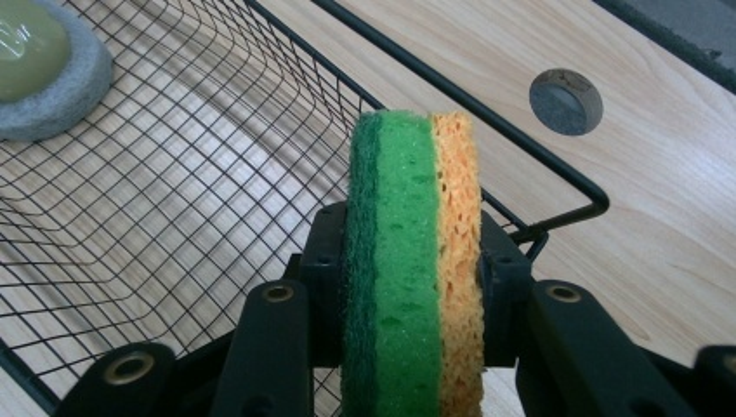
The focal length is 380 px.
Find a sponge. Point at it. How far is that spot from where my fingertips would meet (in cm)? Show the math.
Where the fingertips would meet: at (397, 230), depth ≈ 11.2 cm
Sponge: at (412, 360), depth ≈ 6.8 cm
Forward = object depth − fingertip depth = 6.8 − 11.2 = -4.4 cm
Right of the fingertips ≈ -0.1 cm
Down from the fingertips ≈ 2.1 cm
Distance = √(forward² + right² + down²) = √((-4.4)² + (-0.1)² + 2.1²) = 4.9 cm
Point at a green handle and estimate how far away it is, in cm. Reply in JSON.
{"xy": [33, 40], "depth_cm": 19.0}
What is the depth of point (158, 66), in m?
0.227
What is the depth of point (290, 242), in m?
0.205
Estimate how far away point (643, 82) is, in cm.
25.3
